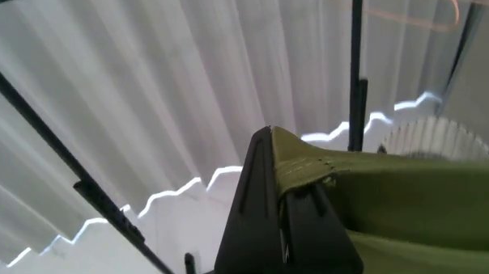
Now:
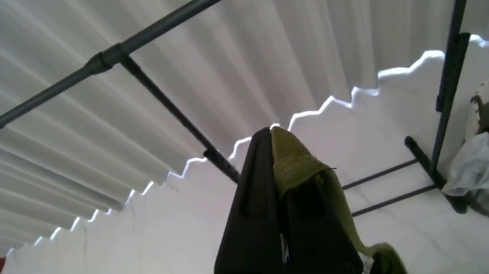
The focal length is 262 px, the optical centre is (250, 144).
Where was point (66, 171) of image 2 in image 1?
out of view
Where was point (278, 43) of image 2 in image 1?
[202, 91]
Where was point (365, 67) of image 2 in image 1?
[289, 128]
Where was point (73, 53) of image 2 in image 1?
out of view
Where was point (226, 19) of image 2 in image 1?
[148, 57]
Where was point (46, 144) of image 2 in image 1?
out of view
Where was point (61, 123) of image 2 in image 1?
out of view
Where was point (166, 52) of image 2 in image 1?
[73, 81]
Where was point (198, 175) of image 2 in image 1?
[94, 240]
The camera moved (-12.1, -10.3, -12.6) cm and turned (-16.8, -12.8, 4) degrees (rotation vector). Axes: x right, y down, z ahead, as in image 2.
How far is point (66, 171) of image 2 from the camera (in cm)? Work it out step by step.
Same point in image 1: out of view, so can't triangulate
Depth by eye ≈ 159.7 cm
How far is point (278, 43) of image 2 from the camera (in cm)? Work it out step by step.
Same point in image 1: (202, 91)
Lens distortion: small
With the camera's turn undone = (202, 91) rotated by (16.8, 12.8, -4) degrees = (253, 7)
Disparity in y = 7 − 43 = -36 px
Pixels from centre = 7 − 144 = -137 px
Depth = (focal length × move down − pixels from centre × move ahead) ÷ disparity = (262 × (-10.3) − (-137) × (-12.6)) ÷ (-36) = (-2698.6 − 1726.2) ÷ (-36) = -4424.8 ÷ (-36) = 122.9 cm
